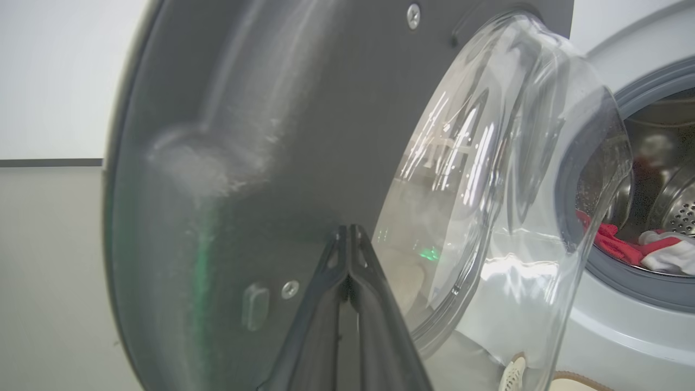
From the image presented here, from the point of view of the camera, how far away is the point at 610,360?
437 millimetres

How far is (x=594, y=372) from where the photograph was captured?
45.8 centimetres

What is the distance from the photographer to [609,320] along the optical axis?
0.423 metres

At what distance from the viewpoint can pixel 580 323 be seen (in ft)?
1.479

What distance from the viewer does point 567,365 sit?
486 mm

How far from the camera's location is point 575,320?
45.4 cm
